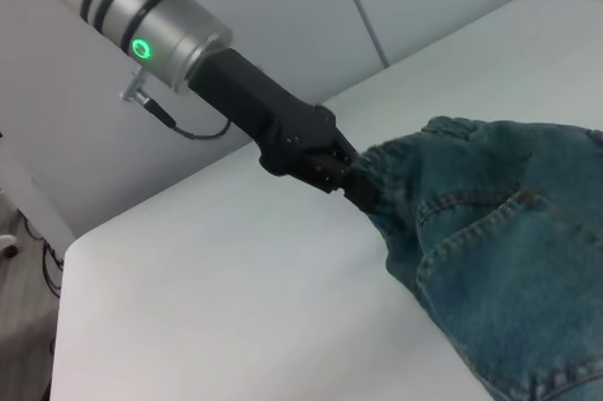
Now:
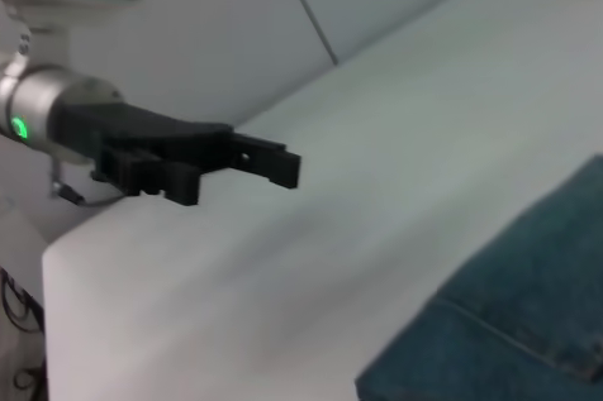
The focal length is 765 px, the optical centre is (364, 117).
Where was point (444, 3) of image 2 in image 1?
[506, 6]
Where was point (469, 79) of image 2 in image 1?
[528, 100]
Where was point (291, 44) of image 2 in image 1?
[338, 43]
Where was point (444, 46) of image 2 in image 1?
[502, 57]
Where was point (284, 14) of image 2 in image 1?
[332, 11]
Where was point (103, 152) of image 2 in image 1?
moved
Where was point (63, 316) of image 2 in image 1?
[77, 327]
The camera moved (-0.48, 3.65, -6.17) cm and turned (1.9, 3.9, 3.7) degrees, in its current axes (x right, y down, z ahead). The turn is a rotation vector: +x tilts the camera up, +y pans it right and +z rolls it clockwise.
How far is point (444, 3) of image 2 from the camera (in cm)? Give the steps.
In image 1: (506, 6)
Lens distortion: small
Without the rotation = (506, 6) rotated by (-1.9, -3.9, -3.7) degrees = (446, 26)
Parallax in y = 26 − 3 = 23 px
Pixels from centre = 26 − 117 = -91 px
Depth = (focal length × move down − pixels from centre × move ahead) / parallax = (765 × 3.65 − (-91) × (-6.17)) / 23 = (2792.25 − 561.47) / 23 = 2230.78 / 23 = 97.0 cm
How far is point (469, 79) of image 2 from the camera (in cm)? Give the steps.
In image 1: (528, 100)
Lens distortion: small
Without the rotation = (528, 100) rotated by (-1.9, -3.9, -3.7) degrees = (474, 117)
Parallax in y = 117 − 79 = 38 px
Pixels from centre = 117 − 117 = 0 px
Depth = (focal length × move down − pixels from centre × move ahead) / parallax = (765 × 3.65 − 0 × (-6.17)) / 38 = (2792.25 − 0) / 38 = 2792.25 / 38 = 73.5 cm
